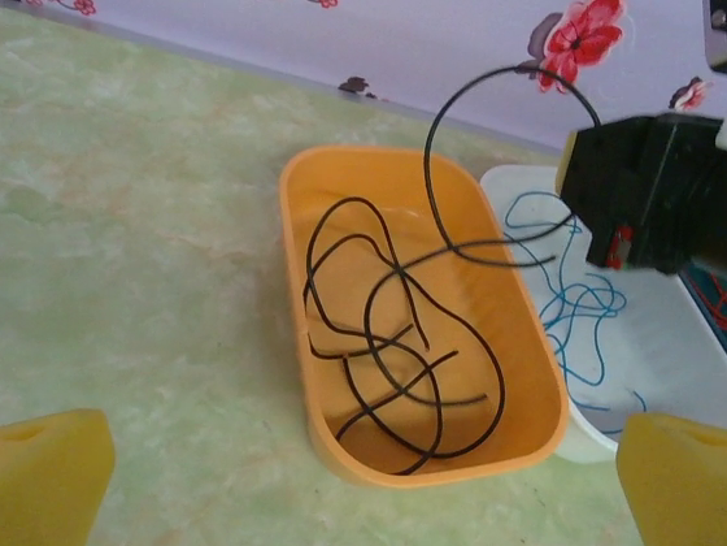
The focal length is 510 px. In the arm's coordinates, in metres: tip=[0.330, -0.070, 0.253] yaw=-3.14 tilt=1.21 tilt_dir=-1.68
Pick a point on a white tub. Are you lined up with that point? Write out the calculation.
White tub: at (709, 384)
Spot straight below the gripper: below the image
Error right in the image ≈ 0.329 m
Error up in the image ≈ 0.130 m
Image right, in the arm's axes = (cos(yaw), sin(yaw)) = (cos(-3.14), sin(-3.14)) = (-1.000, -0.002)
Image up, in the arm's axes = (-sin(yaw), cos(yaw)) = (0.002, -1.000)
Move = error right × image right + error up × image up = 0.329 × (-1.000, -0.002) + 0.130 × (0.002, -1.000) = (-0.329, -0.131) m
Goal = tip + move = (0.330, -0.070) + (-0.329, -0.131) = (0.001, -0.201) m
Length of the move = √((-0.329)² + (-0.131)²) = 0.354 m
Lined up (within 0.02 m)? 0.354 ≥ 0.02, so no
